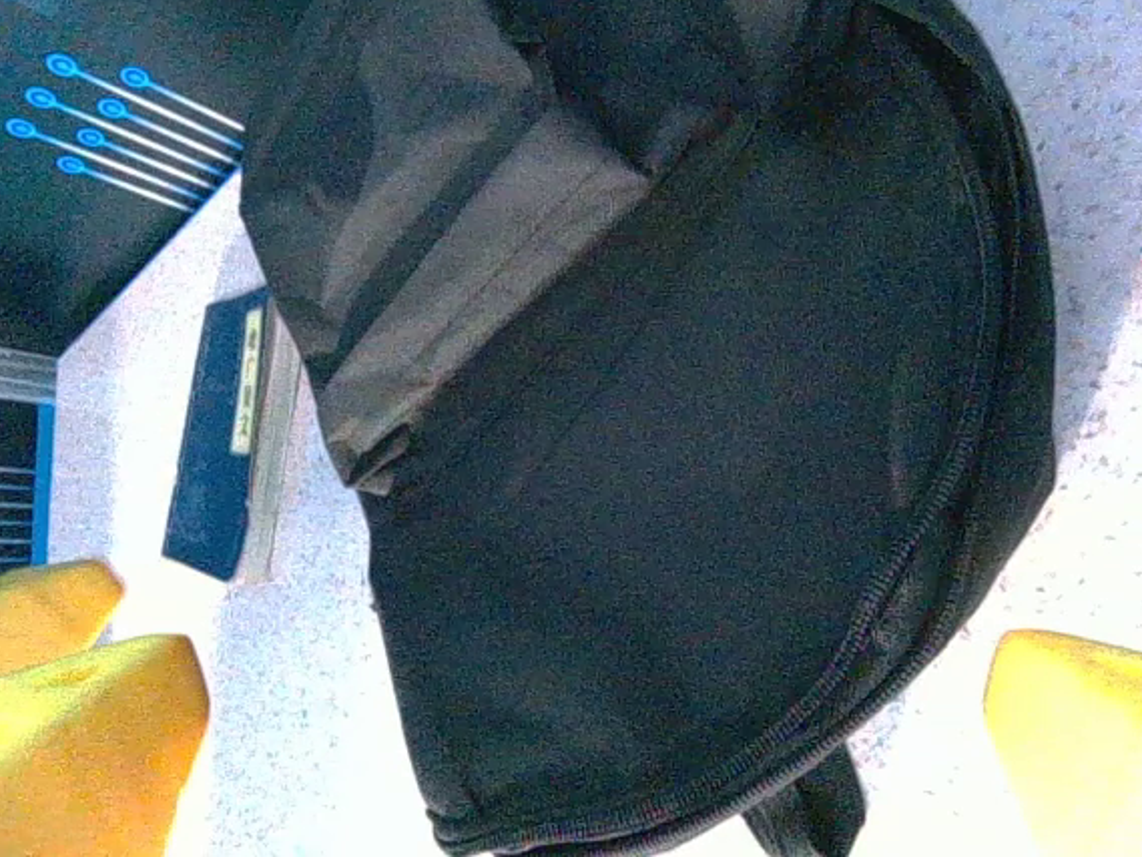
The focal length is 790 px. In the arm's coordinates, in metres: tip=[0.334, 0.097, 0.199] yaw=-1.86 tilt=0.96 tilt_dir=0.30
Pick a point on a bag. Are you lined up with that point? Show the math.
Bag: at (643, 213)
Spot straight below the gripper: (899, 642)
Gap right in the image ≈ -0.077 m
Gap up in the image ≈ 0.141 m
Image right, in the arm's axes = (cos(yaw), sin(yaw)) = (cos(-1.86), sin(-1.86)) = (-0.285, -0.958)
Image up, in the arm's axes = (-sin(yaw), cos(yaw)) = (0.958, -0.285)
Move = gap right × image right + gap up × image up = -0.077 × (-0.285, -0.958) + 0.141 × (0.958, -0.285) = (0.157, 0.034) m
Target = tip + move = (0.334, 0.097) + (0.157, 0.034) = (0.491, 0.131) m
Length of the move = √(0.157² + 0.034²) = 0.161 m
Lined up (within 0.02 m)? 0.161 ≥ 0.02, so no
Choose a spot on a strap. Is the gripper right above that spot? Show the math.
Strap: at (811, 817)
Spot straight below the gripper: (899, 642)
Gap right in the image ≈ -0.056 m
Gap up in the image ≈ -0.056 m
Image right, in the arm's axes = (cos(yaw), sin(yaw)) = (cos(-1.86), sin(-1.86)) = (-0.285, -0.958)
Image up, in the arm's axes = (-sin(yaw), cos(yaw)) = (0.958, -0.285)
Move = gap right × image right + gap up × image up = -0.056 × (-0.285, -0.958) + (-0.056) × (0.958, -0.285) = (-0.038, 0.070) m
Target = tip + move = (0.334, 0.097) + (-0.038, 0.070) = (0.296, 0.167) m
Length of the move = √((-0.038)² + 0.070²) = 0.080 m
Lined up (within 0.02 m)? 0.080 ≥ 0.02, so no
